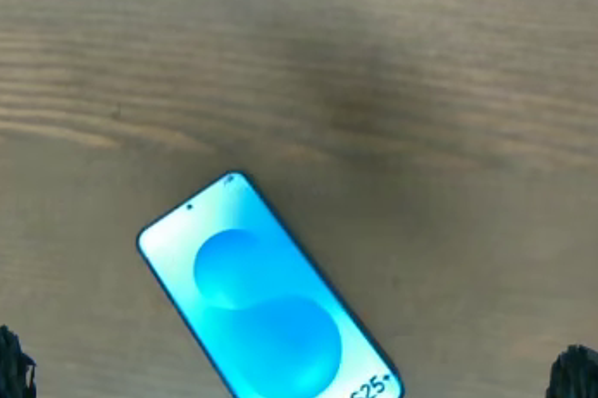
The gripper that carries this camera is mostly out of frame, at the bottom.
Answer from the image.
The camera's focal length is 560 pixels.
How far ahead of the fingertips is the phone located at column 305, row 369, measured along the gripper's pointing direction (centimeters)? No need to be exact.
14
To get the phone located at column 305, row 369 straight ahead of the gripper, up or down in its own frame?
down
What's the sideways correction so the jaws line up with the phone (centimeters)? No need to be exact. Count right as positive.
1
